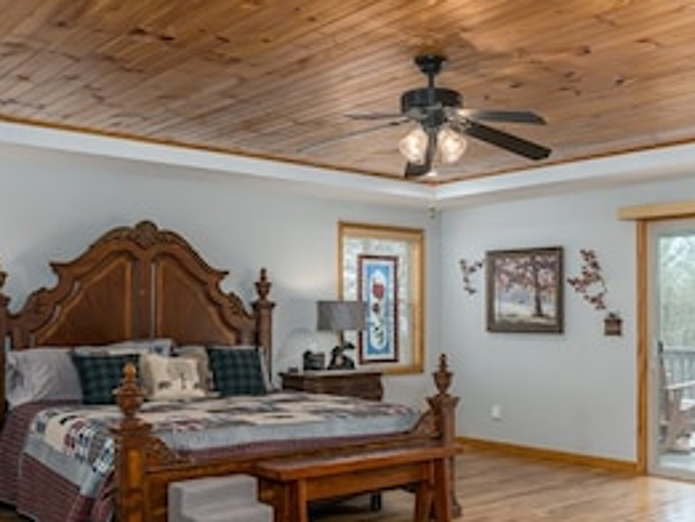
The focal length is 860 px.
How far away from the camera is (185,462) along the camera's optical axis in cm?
449

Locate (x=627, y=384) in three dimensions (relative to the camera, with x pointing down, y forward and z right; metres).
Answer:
(1.02, 6.79, 2.31)

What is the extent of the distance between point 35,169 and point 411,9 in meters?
3.83

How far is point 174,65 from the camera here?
14.6ft

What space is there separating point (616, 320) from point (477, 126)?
3.38 metres

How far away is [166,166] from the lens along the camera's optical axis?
6.50m

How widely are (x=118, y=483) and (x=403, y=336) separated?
4.47 m

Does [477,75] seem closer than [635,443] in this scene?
Yes

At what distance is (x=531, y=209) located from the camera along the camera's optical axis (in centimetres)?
780

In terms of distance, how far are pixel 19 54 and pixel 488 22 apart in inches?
87.1

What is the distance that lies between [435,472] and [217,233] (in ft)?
10.2

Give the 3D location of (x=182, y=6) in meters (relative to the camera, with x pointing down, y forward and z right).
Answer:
(-0.99, 3.64, -0.63)

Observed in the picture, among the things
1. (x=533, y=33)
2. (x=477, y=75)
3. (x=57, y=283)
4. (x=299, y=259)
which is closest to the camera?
(x=533, y=33)

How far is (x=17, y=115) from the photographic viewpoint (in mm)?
5695

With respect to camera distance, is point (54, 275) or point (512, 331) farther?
point (512, 331)

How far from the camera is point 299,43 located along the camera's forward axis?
4058 mm

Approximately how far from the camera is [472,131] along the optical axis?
13.8 feet

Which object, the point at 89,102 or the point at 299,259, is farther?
the point at 299,259

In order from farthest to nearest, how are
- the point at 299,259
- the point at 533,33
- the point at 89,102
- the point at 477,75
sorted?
the point at 299,259
the point at 89,102
the point at 477,75
the point at 533,33

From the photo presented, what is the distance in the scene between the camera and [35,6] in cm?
373

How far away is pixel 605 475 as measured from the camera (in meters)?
6.67

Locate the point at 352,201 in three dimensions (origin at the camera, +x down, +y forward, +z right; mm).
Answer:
(-524, 8001, 84)

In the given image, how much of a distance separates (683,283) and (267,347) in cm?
342
